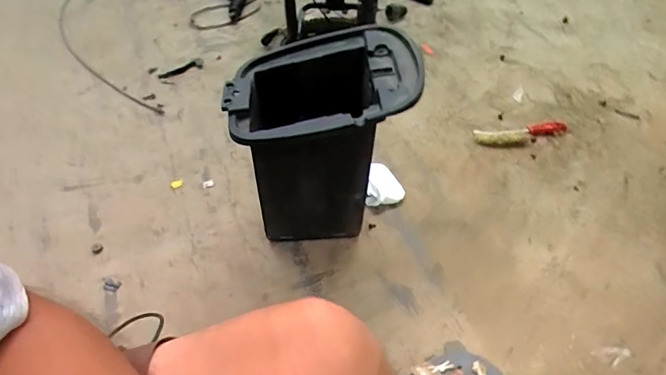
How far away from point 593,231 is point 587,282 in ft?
0.433

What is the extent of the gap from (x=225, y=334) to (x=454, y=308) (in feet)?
1.834

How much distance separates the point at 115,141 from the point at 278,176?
1.740 feet

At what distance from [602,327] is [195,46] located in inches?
45.72

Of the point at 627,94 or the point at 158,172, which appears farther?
the point at 627,94

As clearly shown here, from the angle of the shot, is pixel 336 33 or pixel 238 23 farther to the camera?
pixel 238 23

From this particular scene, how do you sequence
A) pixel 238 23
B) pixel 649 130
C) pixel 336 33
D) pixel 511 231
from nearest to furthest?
pixel 336 33 → pixel 511 231 → pixel 649 130 → pixel 238 23

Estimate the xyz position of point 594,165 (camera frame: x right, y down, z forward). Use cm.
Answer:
(59.3, -5.0, 101.5)

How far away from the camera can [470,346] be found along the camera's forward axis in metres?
0.739

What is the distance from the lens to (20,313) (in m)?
0.282

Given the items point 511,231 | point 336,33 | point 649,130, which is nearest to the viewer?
point 336,33

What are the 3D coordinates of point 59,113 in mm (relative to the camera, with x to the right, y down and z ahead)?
(-677, -183, 1106)

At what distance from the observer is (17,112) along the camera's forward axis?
1.099 metres

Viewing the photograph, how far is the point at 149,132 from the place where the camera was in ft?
3.407

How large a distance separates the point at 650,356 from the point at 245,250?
70.9 cm

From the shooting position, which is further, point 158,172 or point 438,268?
point 158,172

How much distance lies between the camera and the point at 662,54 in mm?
1326

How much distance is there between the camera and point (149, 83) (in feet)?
3.668

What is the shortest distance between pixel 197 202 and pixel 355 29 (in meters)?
0.471

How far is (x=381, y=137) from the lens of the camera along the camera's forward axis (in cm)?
106.4

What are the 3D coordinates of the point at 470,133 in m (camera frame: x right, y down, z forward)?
(0.329, -0.130, 1.069)

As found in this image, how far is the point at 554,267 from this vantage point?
83.0 cm

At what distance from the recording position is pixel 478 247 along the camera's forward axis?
855 millimetres
